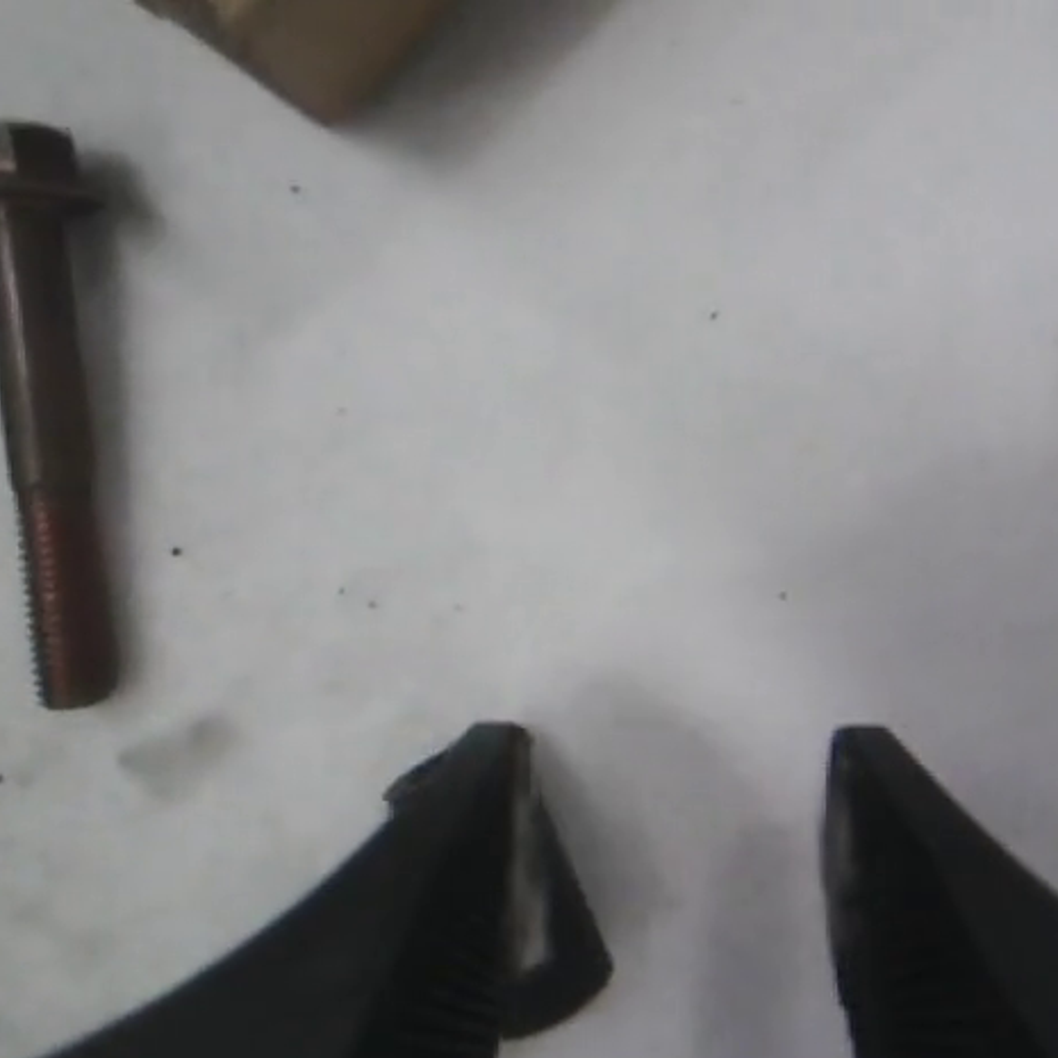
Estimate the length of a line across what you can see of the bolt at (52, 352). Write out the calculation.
True span ≈ 7.4 cm
Endpoints: (14, 124), (109, 691)
Span in the image = √((109 − 14)² + (691 − 124)²) = 575 px
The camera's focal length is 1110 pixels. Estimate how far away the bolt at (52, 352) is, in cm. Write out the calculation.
Distance = focal length × true span / span in the image = 1110 × 7.4 / 575 = 14.3 cm
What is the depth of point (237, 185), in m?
0.154
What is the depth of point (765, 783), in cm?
15.7
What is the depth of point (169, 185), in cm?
15.4
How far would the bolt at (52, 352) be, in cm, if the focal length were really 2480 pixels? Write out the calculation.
Distance = focal length × true span / span in the image = 2480 × 7.4 / 575 = 31.9 cm
